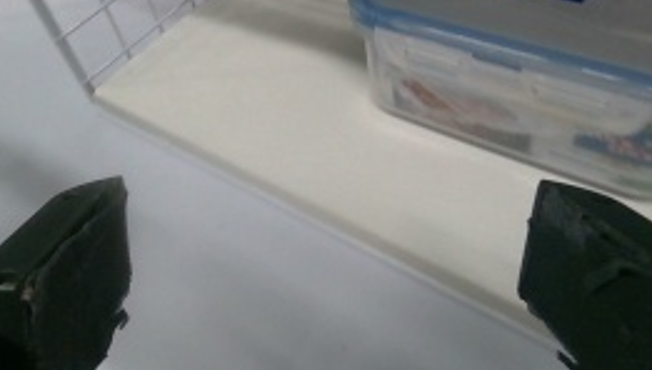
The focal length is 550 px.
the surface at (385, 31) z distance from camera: 18 cm
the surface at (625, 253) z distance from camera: 8 cm
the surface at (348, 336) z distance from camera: 18 cm
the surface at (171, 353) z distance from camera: 18 cm
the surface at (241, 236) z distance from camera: 21 cm
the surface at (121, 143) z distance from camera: 25 cm
